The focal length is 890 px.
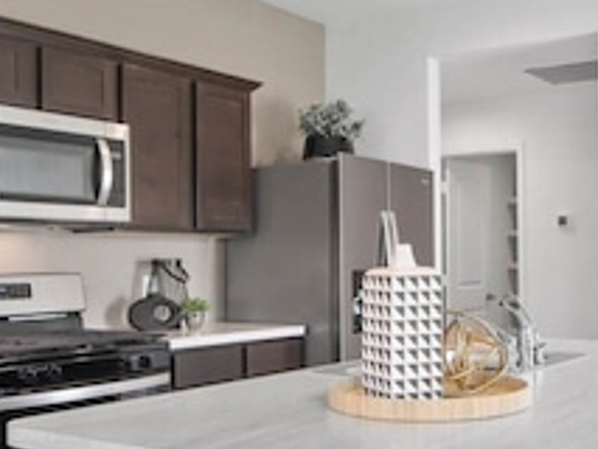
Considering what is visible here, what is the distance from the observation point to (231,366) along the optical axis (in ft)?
12.4

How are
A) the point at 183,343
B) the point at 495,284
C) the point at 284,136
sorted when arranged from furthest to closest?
the point at 495,284 → the point at 284,136 → the point at 183,343

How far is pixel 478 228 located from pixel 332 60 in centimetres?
245

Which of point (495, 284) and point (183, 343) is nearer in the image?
point (183, 343)

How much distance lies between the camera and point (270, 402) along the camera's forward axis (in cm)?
183

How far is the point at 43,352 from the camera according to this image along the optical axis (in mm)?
3047

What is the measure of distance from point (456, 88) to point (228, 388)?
4843 millimetres

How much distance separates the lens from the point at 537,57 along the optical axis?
497cm

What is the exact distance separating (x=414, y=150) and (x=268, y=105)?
0.82 meters

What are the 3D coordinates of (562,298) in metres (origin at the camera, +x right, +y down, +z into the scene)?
(1.97, 0.55, 6.36)

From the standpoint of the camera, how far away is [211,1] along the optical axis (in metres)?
4.58

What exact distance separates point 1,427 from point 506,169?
16.2 feet

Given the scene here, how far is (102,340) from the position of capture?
334cm

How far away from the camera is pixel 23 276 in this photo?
12.0ft

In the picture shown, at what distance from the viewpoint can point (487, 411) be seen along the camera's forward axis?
1.57m

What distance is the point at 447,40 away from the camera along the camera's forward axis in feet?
15.4

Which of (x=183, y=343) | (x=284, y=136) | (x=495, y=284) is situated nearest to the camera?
(x=183, y=343)

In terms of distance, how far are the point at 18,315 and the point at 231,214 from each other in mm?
1066

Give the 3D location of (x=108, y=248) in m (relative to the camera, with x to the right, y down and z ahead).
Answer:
(-0.79, 0.10, 4.04)

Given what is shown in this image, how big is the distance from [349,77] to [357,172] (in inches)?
42.7

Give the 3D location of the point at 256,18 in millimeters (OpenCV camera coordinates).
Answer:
(-196, -1093, 4840)

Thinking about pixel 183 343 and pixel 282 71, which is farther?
pixel 282 71
